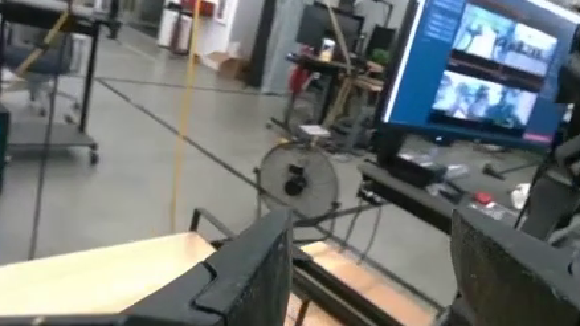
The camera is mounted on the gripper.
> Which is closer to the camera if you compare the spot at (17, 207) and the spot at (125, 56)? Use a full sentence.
For the spot at (17, 207) versus the spot at (125, 56), closer to the camera is the spot at (17, 207).
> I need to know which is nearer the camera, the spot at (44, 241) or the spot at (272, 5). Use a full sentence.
Checking the spot at (44, 241) against the spot at (272, 5), the one with less depth is the spot at (44, 241).
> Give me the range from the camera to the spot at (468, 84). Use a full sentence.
The camera sees the spot at (468, 84) at a depth of 105 cm.
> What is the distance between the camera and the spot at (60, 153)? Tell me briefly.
The scene depth at the spot at (60, 153) is 305 cm.
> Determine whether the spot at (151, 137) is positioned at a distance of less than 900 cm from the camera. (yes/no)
yes
